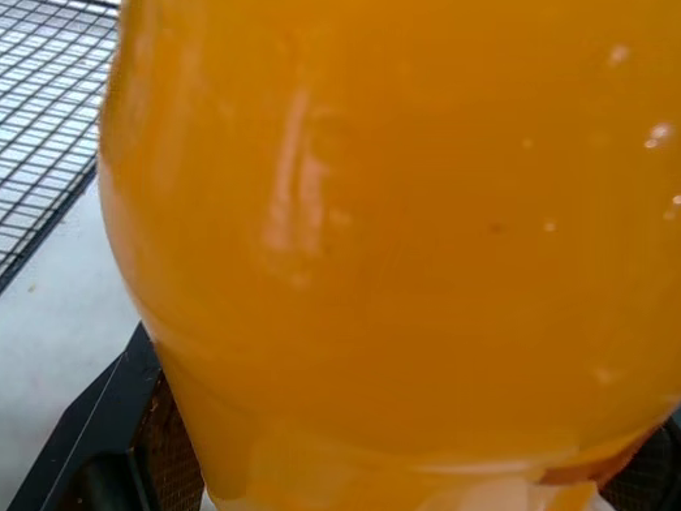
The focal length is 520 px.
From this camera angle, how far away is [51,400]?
0.14 m

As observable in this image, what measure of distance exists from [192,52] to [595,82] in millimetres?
36

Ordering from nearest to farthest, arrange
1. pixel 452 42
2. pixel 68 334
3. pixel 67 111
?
pixel 452 42 < pixel 68 334 < pixel 67 111

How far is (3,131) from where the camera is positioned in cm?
22.7

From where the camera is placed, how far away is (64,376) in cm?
14.8

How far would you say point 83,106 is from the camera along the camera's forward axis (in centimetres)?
25.1

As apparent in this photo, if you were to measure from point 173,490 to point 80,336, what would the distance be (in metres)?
0.11

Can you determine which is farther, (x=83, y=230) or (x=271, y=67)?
(x=83, y=230)

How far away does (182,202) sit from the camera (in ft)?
0.17

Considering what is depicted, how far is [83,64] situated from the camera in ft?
0.91

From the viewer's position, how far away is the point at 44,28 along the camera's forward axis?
0.30m

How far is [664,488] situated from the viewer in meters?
0.06

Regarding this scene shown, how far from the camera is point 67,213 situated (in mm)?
197

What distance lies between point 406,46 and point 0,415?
14.9 centimetres

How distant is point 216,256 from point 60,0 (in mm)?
361

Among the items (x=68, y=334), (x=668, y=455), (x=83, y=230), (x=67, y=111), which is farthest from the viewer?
(x=67, y=111)

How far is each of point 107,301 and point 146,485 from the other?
0.407 feet

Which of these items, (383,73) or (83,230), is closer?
(383,73)

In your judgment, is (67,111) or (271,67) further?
(67,111)

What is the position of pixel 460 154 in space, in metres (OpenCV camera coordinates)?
(0.010, -0.009, 0.044)

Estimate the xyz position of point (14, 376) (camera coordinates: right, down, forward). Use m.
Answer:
(-0.095, 0.035, 0.146)

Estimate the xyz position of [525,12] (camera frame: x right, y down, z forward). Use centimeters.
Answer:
(1.5, -2.0, 4.2)
